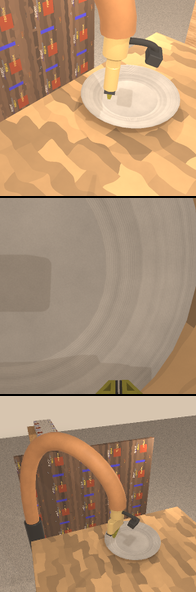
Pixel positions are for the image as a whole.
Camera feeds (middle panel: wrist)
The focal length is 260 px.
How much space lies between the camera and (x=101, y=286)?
17.6cm

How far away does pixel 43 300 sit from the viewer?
180 mm

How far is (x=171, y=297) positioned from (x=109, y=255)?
48 millimetres

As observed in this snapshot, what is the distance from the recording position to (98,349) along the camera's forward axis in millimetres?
185

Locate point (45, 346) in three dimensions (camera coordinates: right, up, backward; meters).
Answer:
(-0.038, -0.037, -0.191)

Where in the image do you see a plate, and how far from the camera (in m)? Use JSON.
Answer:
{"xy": [62, 291], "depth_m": 0.177}

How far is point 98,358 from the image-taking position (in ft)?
0.61

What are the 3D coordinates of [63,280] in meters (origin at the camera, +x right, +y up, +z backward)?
(-0.023, 0.010, -0.175)

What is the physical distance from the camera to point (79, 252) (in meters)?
0.17

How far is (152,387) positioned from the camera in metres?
0.20

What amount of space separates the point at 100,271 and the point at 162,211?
54mm

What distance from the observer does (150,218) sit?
15.1 centimetres

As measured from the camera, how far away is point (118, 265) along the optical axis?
168 mm
